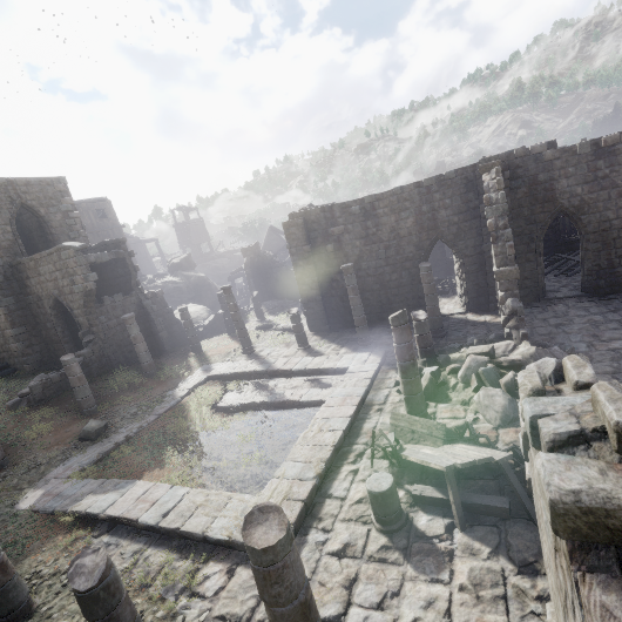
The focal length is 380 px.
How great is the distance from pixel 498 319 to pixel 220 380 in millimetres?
13254

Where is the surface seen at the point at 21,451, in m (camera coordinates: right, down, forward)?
(-10.56, 5.15, 14.48)

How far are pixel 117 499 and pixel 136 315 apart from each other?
45.4ft

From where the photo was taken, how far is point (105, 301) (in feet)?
68.0

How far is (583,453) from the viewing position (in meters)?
2.77

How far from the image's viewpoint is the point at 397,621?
5.80 m

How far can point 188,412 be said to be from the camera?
625 inches

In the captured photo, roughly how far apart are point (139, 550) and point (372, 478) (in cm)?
563

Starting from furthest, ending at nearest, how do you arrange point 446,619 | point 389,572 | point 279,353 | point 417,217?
point 279,353 > point 417,217 > point 389,572 > point 446,619

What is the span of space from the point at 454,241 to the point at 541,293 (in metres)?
4.69

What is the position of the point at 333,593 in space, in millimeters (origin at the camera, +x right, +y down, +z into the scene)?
(422, 4945, 6564)

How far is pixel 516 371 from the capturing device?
1122 centimetres

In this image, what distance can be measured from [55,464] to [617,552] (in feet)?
52.5

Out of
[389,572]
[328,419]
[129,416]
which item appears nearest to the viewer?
[389,572]

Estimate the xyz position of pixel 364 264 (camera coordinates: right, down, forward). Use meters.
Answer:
(2.91, -2.47, 19.92)

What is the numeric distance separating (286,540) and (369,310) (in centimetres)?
1726

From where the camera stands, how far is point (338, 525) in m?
7.98

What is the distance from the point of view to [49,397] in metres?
17.6

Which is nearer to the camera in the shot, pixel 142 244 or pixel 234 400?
pixel 234 400

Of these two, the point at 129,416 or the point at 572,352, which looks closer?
the point at 572,352

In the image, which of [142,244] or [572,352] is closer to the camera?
[572,352]

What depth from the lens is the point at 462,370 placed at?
11.4m

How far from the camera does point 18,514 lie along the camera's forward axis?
11.3 m
